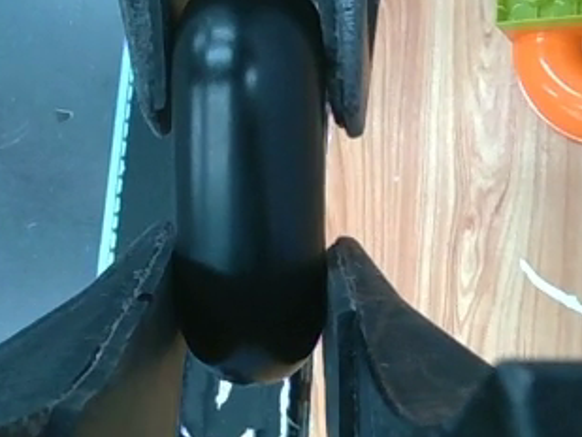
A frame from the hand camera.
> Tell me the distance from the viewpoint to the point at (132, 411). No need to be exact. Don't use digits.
three inches
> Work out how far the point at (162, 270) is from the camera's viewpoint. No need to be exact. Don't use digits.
five inches
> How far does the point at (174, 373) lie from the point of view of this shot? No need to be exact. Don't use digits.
four inches
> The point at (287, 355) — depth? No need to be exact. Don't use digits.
five inches
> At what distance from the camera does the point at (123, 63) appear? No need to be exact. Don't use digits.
nineteen inches
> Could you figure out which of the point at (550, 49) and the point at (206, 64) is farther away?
the point at (550, 49)
